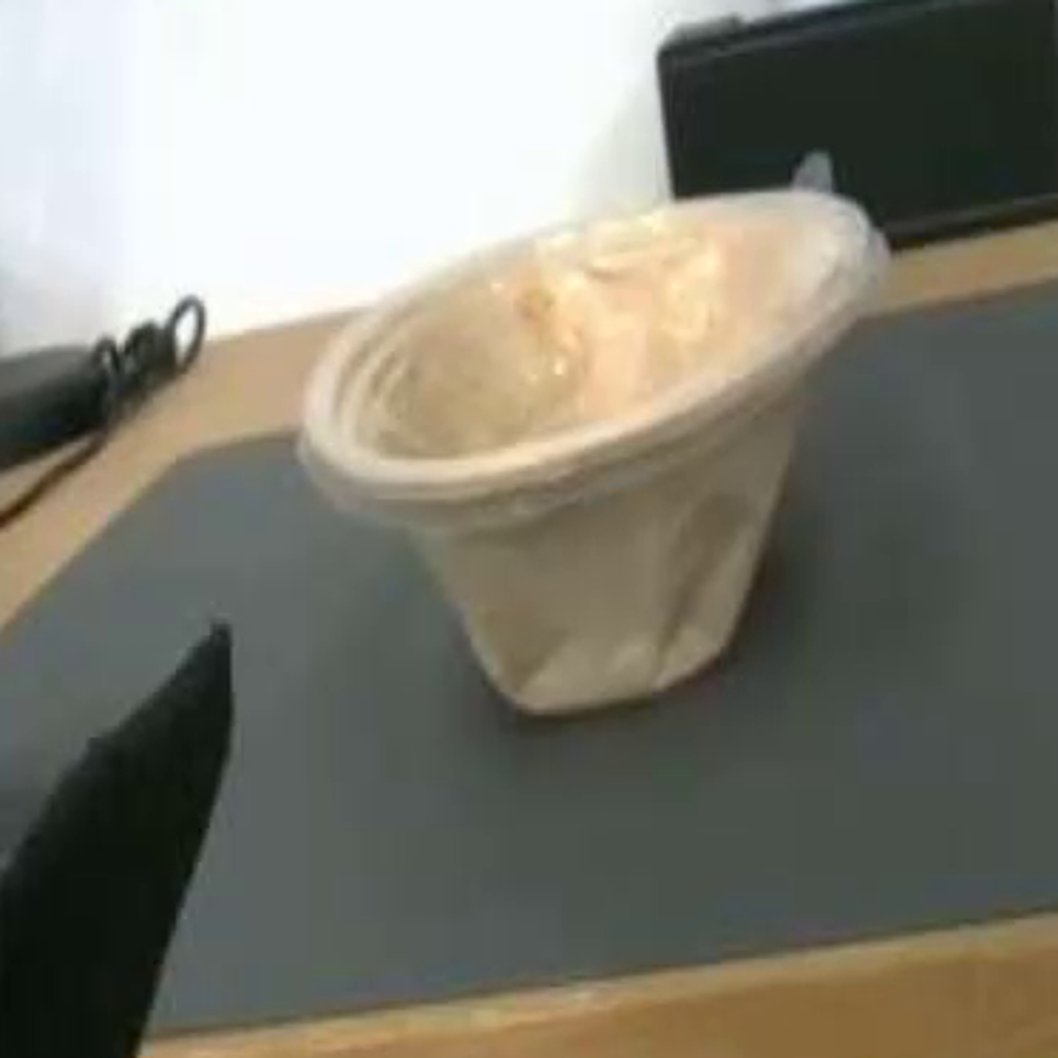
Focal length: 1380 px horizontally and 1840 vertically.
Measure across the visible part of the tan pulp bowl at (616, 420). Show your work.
Real size: about 14.4 cm
Edge pixels: (431, 578), (861, 212)
Size in pixels = sqrt((861 - 431)^2 + (578 - 212)^2) = 565 px
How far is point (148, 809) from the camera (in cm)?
11.2
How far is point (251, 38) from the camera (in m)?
0.853
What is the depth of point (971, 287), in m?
0.606
